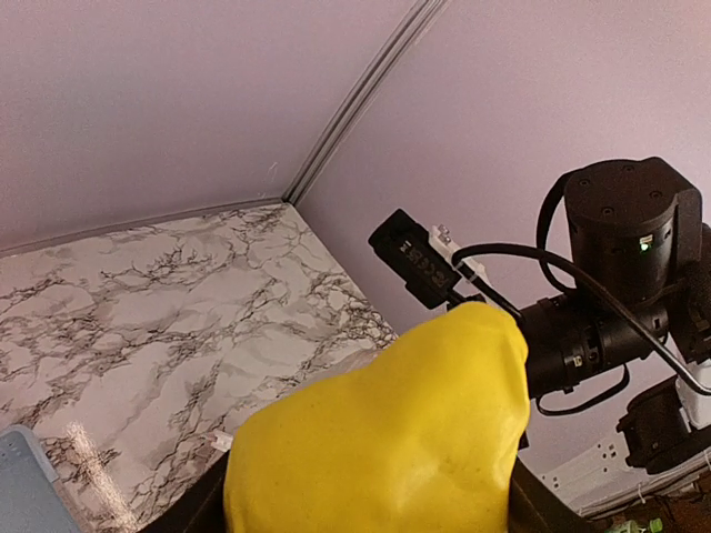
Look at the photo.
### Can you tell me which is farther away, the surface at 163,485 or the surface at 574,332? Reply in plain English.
Comparing the surface at 163,485 with the surface at 574,332, the object at greater depth is the surface at 163,485.

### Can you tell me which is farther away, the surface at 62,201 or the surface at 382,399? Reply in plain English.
Comparing the surface at 62,201 with the surface at 382,399, the object at greater depth is the surface at 62,201.

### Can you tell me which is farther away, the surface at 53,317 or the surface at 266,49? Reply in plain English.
Comparing the surface at 53,317 with the surface at 266,49, the object at greater depth is the surface at 266,49.

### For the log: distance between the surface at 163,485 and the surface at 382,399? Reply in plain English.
Taking depth into account, the surface at 163,485 and the surface at 382,399 are 41.8 centimetres apart.

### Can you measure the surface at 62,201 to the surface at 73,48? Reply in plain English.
The 3D distance between the surface at 62,201 and the surface at 73,48 comes to 23.3 centimetres.

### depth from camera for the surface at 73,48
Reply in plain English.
The range from the camera to the surface at 73,48 is 27.9 centimetres.

